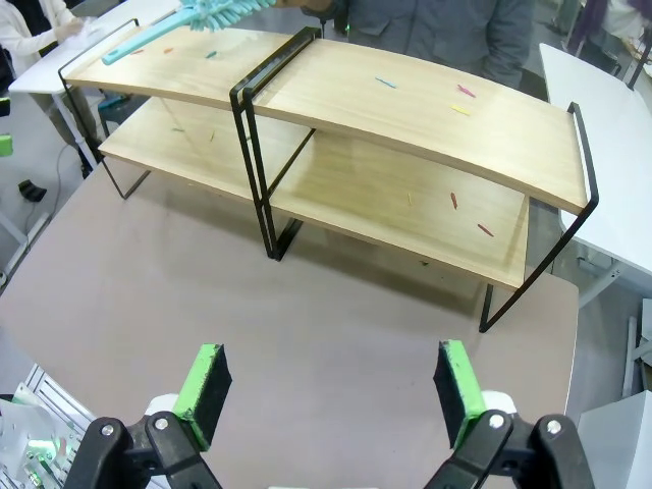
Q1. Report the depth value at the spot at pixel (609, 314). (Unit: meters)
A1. Around 1.374 m.

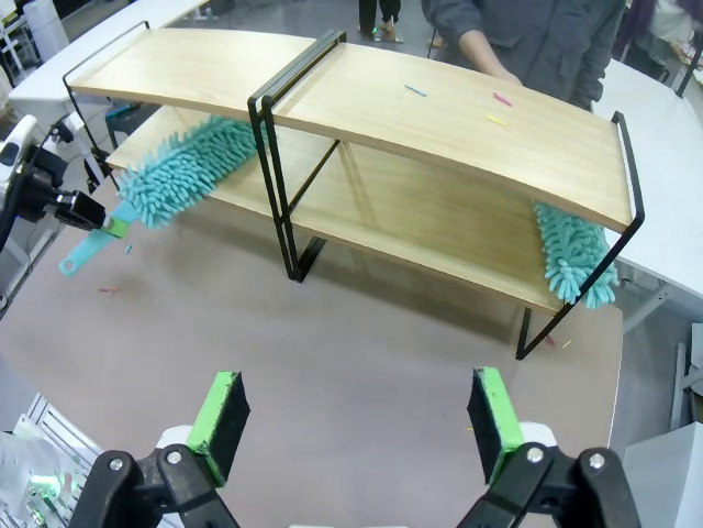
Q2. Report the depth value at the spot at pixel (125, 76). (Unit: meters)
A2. Around 0.474 m.

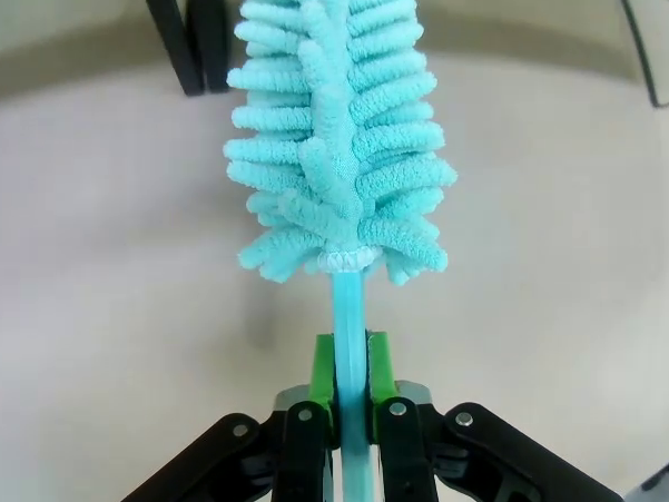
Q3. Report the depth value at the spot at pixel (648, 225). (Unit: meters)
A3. Around 0.292 m.

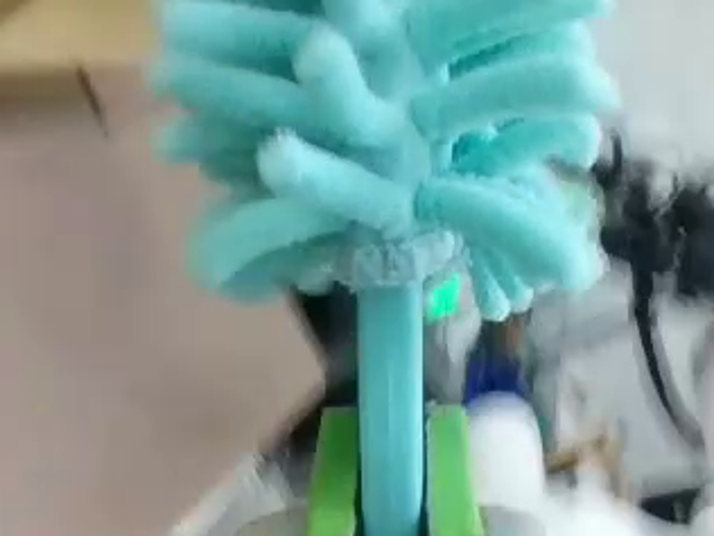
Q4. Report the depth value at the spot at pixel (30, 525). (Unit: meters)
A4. Around 0.591 m.

